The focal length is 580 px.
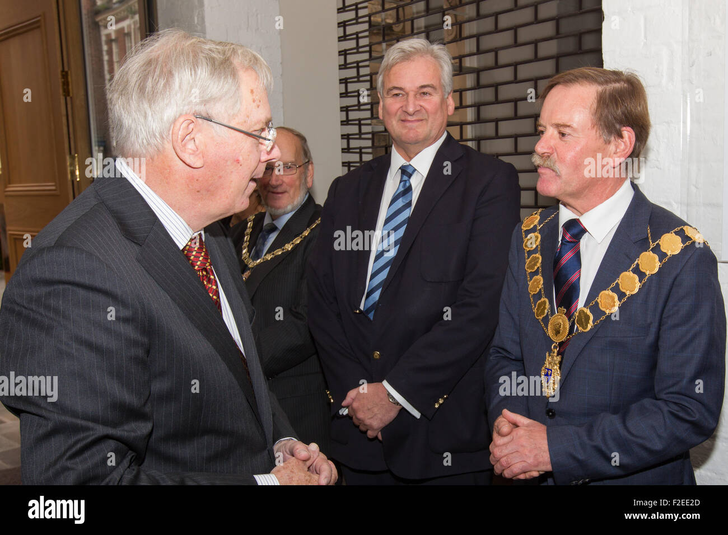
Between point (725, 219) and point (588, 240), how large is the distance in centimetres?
57

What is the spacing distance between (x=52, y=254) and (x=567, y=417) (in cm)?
134

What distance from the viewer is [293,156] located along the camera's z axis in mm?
2908

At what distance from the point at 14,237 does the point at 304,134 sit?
277 cm

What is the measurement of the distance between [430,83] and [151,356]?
5.25 feet

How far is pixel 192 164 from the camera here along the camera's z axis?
1328 mm

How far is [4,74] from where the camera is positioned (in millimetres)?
4969

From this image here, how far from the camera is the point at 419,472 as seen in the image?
2.07 m

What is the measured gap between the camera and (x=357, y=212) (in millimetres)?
2395

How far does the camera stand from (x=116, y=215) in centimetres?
124

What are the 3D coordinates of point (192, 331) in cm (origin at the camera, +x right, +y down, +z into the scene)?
(-37, 14, 127)

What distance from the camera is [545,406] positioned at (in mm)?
1681

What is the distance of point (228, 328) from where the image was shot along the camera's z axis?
4.95 ft

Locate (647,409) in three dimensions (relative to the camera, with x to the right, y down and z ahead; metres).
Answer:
(0.72, 0.36, 1.49)

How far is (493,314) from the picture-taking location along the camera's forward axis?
2098mm

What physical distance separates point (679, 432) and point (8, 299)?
5.05 feet

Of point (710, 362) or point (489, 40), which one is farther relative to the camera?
point (489, 40)

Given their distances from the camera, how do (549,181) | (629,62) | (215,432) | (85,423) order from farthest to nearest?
1. (629,62)
2. (549,181)
3. (215,432)
4. (85,423)

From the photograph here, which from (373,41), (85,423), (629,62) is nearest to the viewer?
(85,423)

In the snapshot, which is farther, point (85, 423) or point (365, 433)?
point (365, 433)

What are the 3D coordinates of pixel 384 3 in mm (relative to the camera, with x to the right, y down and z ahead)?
(142, -1834, 4059)

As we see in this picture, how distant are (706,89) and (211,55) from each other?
158cm
